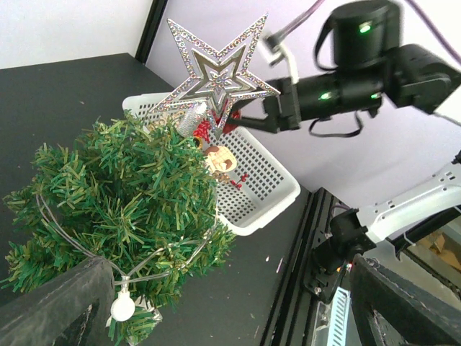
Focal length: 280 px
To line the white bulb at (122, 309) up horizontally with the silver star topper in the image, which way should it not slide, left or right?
left
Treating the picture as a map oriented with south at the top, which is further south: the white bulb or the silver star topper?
the silver star topper
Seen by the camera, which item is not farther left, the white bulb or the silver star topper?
the silver star topper
